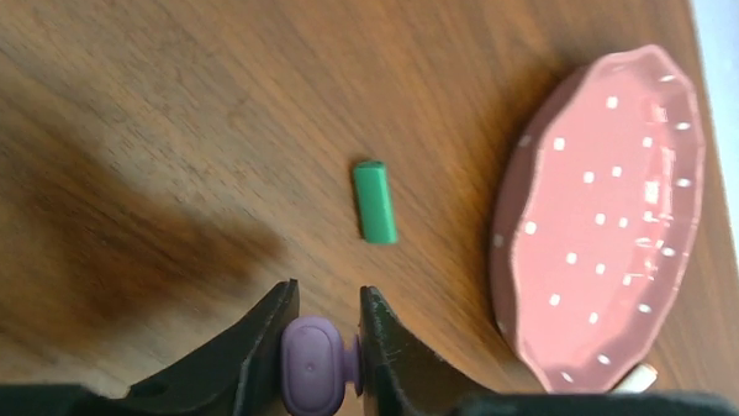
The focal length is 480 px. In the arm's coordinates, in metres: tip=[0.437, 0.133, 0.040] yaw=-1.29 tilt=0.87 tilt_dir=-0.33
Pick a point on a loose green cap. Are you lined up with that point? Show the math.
Loose green cap: at (374, 201)
Going straight down, the gripper lands at: (285, 272)
Gap right in the picture ≈ 0.033 m
Gap up in the picture ≈ 0.024 m
Picture right, in the arm's axes = (cos(yaw), sin(yaw)) = (cos(-1.29), sin(-1.29)) = (0.277, -0.961)
Picture up, in the arm's axes = (-sin(yaw), cos(yaw)) = (0.961, 0.277)
Move = gap right * picture right + gap up * picture up = 0.033 * (0.277, -0.961) + 0.024 * (0.961, 0.277) = (0.032, -0.025) m
New position = tip + move = (0.437, 0.133) + (0.032, -0.025) = (0.469, 0.108) m
Distance to move = sqrt(0.032^2 + (-0.025)^2) = 0.041 m
Lined up (within 0.02 m)? 0.041 >= 0.02, so no
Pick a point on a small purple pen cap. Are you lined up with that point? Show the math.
Small purple pen cap: at (311, 368)
Going straight down, the gripper lands at: (285, 272)
Gap right in the picture ≈ -0.024 m (measured parallel to the ground, though from here the point appears right of the landing spot)
Gap up in the picture ≈ -0.004 m
Picture right, in the arm's axes = (cos(yaw), sin(yaw)) = (cos(-1.29), sin(-1.29)) = (0.277, -0.961)
Picture up, in the arm's axes = (-sin(yaw), cos(yaw)) = (0.961, 0.277)
Move = gap right * picture right + gap up * picture up = -0.024 * (0.277, -0.961) + (-0.004) * (0.961, 0.277) = (-0.010, 0.022) m
New position = tip + move = (0.437, 0.133) + (-0.010, 0.022) = (0.427, 0.155) m
Distance to move = sqrt((-0.010)^2 + 0.022^2) = 0.024 m
Lined up (within 0.02 m)? 0.024 >= 0.02, so no
